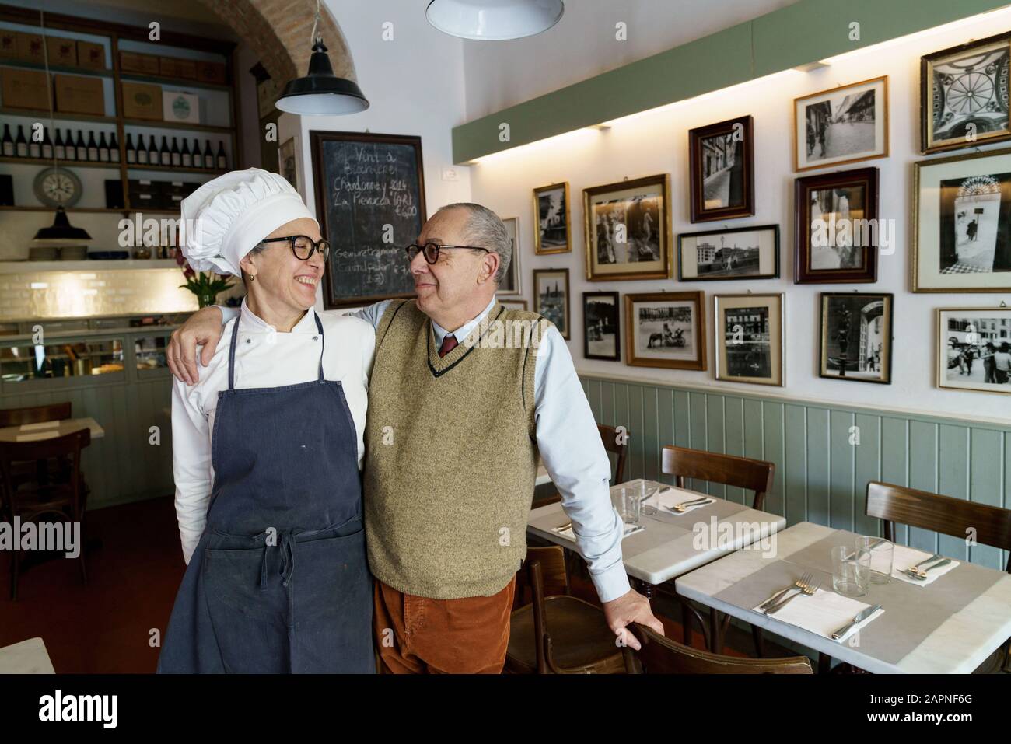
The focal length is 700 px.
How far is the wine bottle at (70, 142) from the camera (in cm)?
694.9
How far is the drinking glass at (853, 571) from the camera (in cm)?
214.8
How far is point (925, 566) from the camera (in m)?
2.381
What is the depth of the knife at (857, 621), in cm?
197.9
